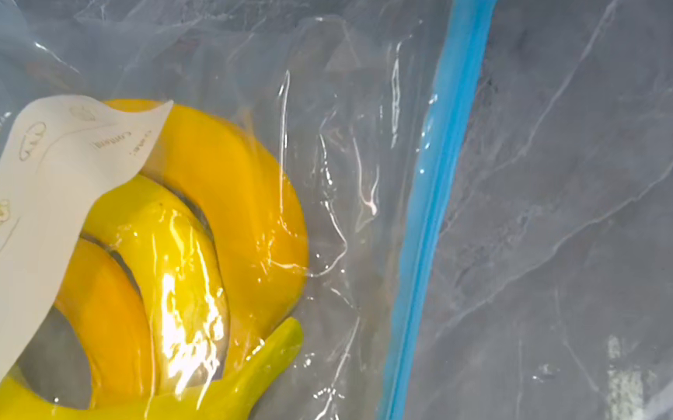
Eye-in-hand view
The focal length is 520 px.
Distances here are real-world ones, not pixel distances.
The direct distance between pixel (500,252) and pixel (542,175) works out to 1.3 in.
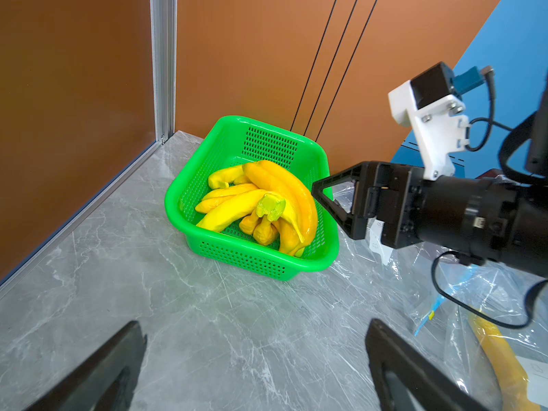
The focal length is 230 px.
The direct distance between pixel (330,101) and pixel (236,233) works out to 14.8 in.
